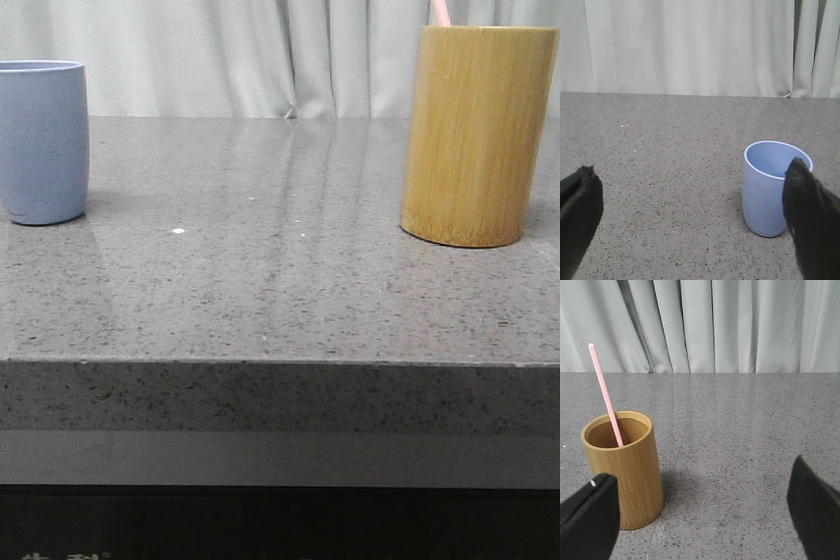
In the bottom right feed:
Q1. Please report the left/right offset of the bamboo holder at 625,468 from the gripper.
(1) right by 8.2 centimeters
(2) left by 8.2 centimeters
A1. 2

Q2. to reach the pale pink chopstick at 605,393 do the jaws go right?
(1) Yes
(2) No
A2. 2

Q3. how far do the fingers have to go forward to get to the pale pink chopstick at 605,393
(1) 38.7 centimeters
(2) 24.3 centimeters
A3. 2

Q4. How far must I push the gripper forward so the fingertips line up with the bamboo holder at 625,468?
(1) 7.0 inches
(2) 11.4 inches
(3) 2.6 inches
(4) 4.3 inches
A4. 1

